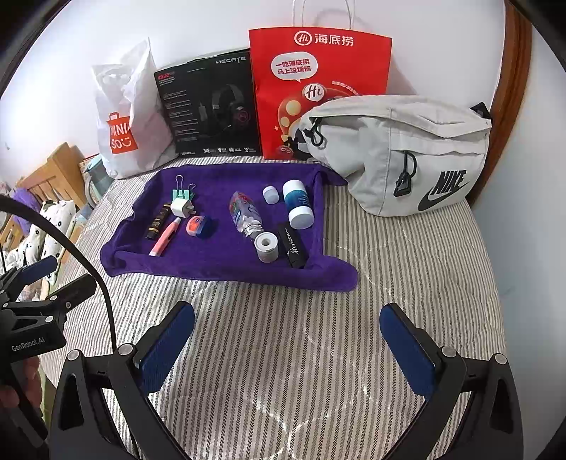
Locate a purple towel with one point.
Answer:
[219,262]

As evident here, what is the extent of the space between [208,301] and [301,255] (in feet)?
0.45

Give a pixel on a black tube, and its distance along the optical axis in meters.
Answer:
[294, 244], 0.295 meters

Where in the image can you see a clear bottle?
(245, 216)

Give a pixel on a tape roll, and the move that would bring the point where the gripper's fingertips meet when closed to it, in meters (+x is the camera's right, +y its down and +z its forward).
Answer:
(266,246), offset (-0.027, -0.029, 0.145)

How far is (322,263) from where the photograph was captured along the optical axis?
249 millimetres

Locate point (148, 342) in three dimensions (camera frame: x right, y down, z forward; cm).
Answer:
(-5.8, 4.3, 7.0)

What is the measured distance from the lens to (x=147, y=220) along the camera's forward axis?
345 mm

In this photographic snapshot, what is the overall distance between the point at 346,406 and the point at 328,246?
0.22m

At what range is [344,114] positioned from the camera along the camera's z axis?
0.24m

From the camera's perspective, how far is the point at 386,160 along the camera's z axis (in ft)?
0.83

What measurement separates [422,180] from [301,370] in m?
0.30

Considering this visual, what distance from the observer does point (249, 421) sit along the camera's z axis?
0.588 feet

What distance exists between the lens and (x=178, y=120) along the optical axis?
1.238 ft

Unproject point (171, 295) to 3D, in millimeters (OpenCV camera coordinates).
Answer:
(-166, 79, 273)

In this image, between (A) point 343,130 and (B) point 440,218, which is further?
(B) point 440,218

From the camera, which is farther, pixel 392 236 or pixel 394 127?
pixel 392 236

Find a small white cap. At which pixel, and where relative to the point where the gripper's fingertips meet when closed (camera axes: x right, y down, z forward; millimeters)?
(271, 195), offset (-27, -109, 214)

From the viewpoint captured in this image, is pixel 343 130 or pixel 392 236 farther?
pixel 392 236

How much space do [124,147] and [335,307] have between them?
52.3cm

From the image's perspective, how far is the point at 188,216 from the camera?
346 mm

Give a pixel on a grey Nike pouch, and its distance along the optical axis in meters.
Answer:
(400, 156), 0.246 meters

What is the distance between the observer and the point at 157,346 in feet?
0.23
